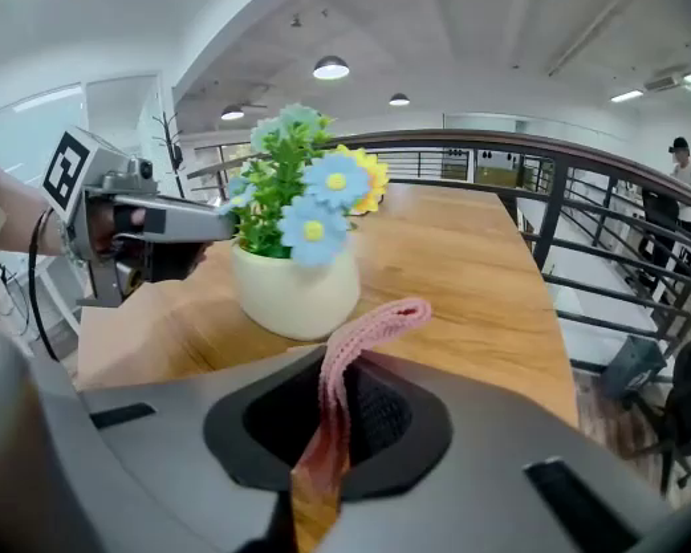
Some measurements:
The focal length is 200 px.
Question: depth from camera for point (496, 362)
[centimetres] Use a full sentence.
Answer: The z-distance from the camera to point (496, 362) is 14.1 cm.

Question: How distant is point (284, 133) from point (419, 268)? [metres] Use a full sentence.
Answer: The direct distance between point (419, 268) and point (284, 133) works out to 0.224 m.

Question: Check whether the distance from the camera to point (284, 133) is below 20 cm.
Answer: Yes.

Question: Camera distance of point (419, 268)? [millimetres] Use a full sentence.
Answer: The range from the camera to point (419, 268) is 263 mm.

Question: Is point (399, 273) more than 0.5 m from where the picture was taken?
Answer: No.

